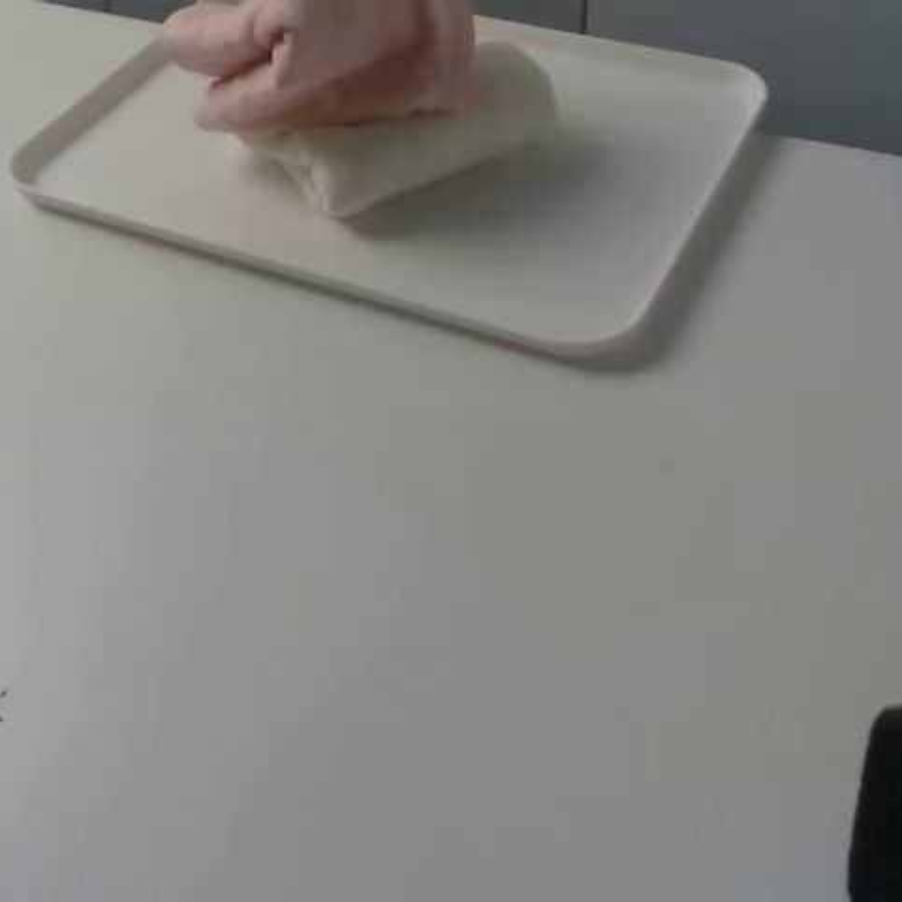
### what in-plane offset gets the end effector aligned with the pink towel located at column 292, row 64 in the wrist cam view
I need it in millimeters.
left 37 millimetres, up 44 millimetres

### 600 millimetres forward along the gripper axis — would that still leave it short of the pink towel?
no

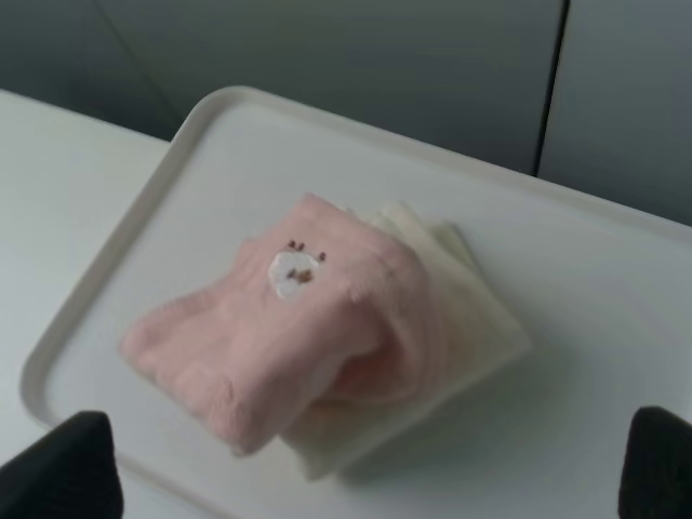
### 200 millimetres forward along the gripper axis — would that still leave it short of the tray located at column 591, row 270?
yes

